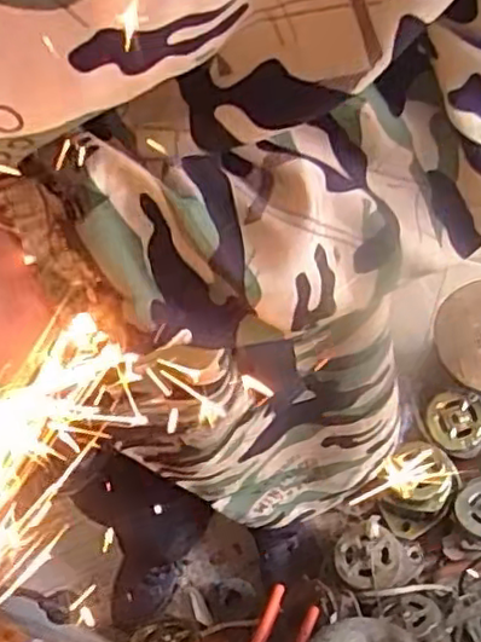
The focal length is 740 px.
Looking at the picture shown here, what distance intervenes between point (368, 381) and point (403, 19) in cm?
39.1

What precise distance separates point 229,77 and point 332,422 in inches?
16.35

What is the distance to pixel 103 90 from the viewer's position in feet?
0.861

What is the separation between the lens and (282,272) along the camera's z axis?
0.325 meters

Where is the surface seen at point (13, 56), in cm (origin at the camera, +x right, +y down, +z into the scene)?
(-6.3, -7.5, 24.1)

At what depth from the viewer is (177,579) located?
1.301 metres

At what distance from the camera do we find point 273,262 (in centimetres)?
32.3

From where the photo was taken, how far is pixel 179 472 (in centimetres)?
61.2

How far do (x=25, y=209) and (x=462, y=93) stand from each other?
18.4 cm

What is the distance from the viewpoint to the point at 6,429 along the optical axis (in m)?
0.367

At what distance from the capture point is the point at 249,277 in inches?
12.83

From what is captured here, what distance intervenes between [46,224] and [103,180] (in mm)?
33

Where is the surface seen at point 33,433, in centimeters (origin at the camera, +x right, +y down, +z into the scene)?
(-9.7, 5.6, 37.1)

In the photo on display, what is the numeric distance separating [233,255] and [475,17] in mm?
138

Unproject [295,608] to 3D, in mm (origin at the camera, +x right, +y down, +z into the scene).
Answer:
(85, 456, 1124)

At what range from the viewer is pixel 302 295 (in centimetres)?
35.1

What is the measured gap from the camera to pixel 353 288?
1.223 ft
